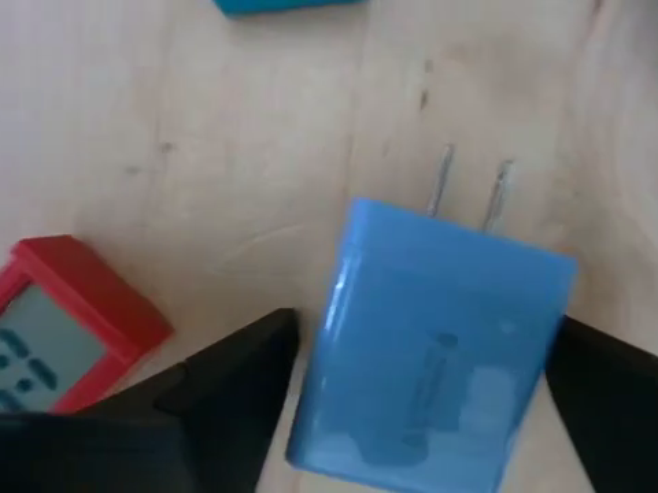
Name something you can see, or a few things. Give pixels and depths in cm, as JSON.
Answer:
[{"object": "light blue plug", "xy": [432, 363], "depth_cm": 8.2}]

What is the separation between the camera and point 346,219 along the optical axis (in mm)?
106

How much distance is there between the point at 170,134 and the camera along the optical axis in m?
0.107

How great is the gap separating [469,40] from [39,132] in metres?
0.102

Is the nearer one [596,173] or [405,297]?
[405,297]

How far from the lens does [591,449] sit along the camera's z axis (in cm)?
7.9

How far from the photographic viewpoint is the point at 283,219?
10.8cm

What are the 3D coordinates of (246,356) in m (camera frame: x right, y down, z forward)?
(-0.014, 0.019, 0.080)

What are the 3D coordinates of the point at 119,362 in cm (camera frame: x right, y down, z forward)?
(-4.5, 2.5, 10.1)

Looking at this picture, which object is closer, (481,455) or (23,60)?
(481,455)

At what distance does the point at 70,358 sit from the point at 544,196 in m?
0.115

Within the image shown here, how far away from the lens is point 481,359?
0.082 m

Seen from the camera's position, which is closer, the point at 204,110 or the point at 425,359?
the point at 425,359

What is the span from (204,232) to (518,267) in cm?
7.1

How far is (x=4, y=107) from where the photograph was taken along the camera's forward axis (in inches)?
4.27

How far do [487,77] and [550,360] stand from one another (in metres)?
0.066

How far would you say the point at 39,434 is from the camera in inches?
1.52

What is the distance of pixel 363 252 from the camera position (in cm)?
8.1
